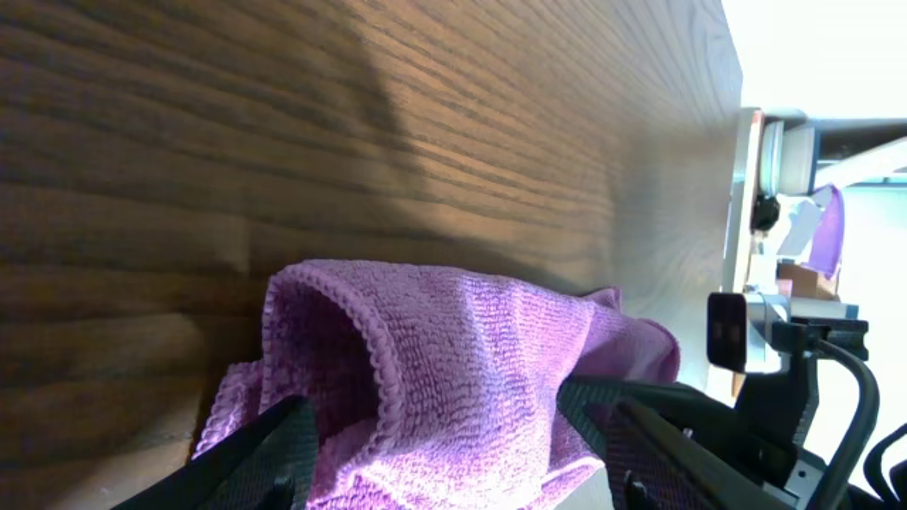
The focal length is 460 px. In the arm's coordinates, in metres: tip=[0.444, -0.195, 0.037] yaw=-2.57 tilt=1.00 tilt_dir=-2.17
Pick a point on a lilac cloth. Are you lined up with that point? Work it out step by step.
Lilac cloth: pixel (430, 353)
Where the gripper would land if it went straight down: (419, 407)
Gap right in the picture ≈ 0.006 m
Gap up in the picture ≈ 0.010 m
Picture right, in the arm's axes = (cos(yaw), sin(yaw)) = (cos(-2.57), sin(-2.57)) = (-0.841, -0.541)
Picture up, in the arm's axes = (-sin(yaw), cos(yaw)) = (0.541, -0.841)
Move = gap right · picture right + gap up · picture up = 0.006 · (-0.841, -0.541) + 0.010 · (0.541, -0.841) = (0.000, -0.012) m
New position = tip + move = (0.444, -0.195) + (0.000, -0.012) = (0.444, -0.207) m
Distance to move = √(0.000² + (-0.012)²) = 0.012 m
Lined up (within 0.02 m)? 0.012 < 0.02, so yes
